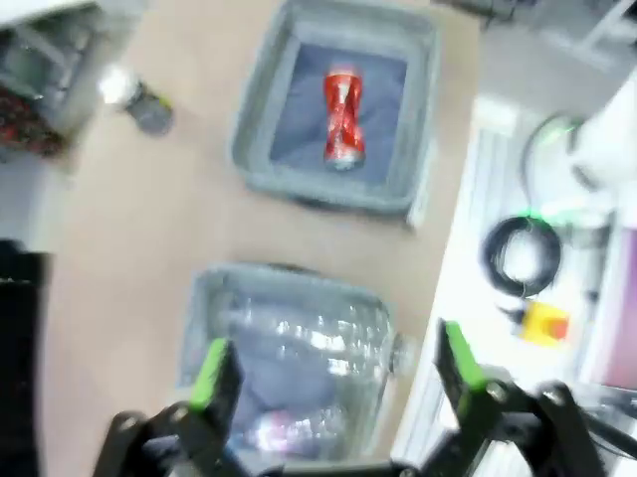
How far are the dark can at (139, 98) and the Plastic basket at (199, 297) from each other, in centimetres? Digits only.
26.5
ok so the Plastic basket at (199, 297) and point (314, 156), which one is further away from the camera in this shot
point (314, 156)
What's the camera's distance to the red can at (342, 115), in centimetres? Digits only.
42.9
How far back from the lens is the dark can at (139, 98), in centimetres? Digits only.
39.6
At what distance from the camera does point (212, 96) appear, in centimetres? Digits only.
49.4
